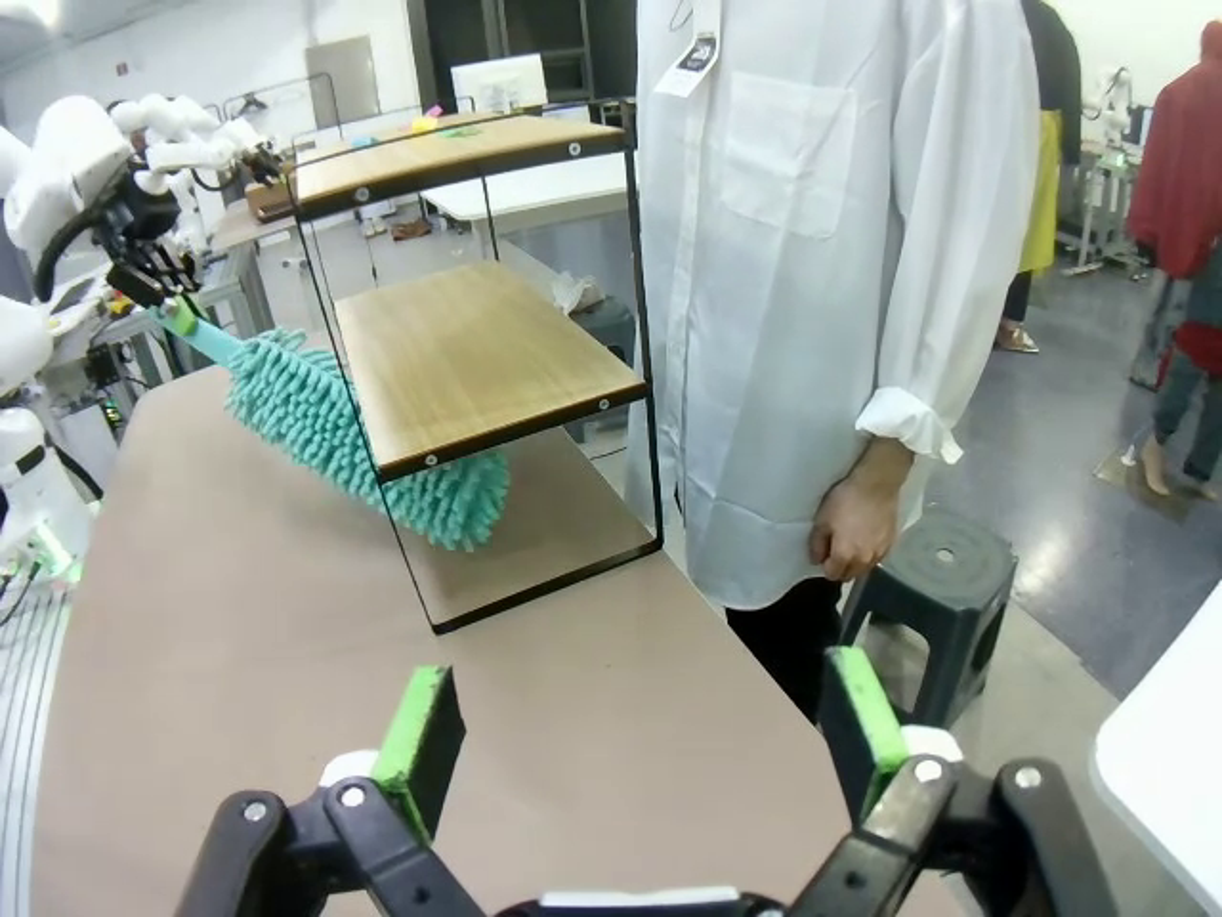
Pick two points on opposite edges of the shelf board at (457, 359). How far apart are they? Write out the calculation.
Physical size ≈ 19.4 cm
Endpoints: (357, 392), (571, 323)
Apparent size = √((571 - 357)² + (392 - 323)²) = 225 px
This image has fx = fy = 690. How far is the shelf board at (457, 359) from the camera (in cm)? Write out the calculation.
Depth = focal length · physical size / apparent size = 690 · 19.4 / 225 = 59.5 cm
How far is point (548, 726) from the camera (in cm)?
44.9
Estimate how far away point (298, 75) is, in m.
4.924
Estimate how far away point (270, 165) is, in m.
2.129
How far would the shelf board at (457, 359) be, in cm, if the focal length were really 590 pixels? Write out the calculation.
Depth = focal length · physical size / apparent size = 590 · 19.4 / 225 = 50.9 cm
